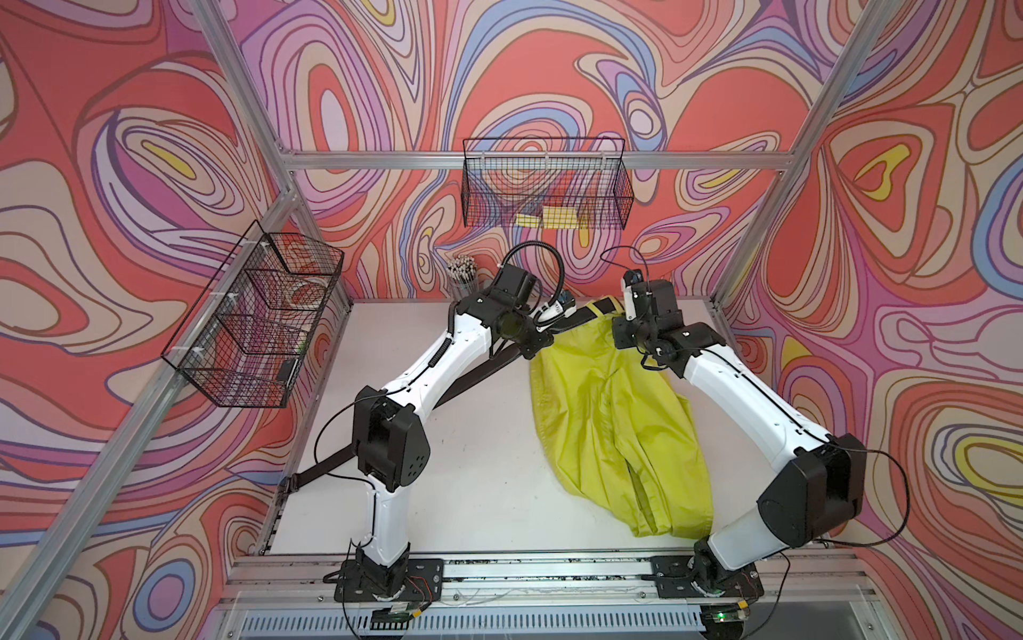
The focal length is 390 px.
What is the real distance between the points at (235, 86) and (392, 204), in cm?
37.3
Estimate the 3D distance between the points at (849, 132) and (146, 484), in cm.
140.9
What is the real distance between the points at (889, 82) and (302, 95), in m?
1.126
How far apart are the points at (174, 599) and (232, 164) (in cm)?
78.8
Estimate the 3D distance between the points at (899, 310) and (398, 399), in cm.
84.5
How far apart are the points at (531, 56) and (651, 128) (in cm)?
31.4
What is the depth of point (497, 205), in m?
1.034
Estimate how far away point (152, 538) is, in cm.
59.9
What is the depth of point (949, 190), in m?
0.603
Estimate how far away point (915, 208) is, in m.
0.650
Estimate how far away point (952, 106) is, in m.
0.594
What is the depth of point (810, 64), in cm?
79.2
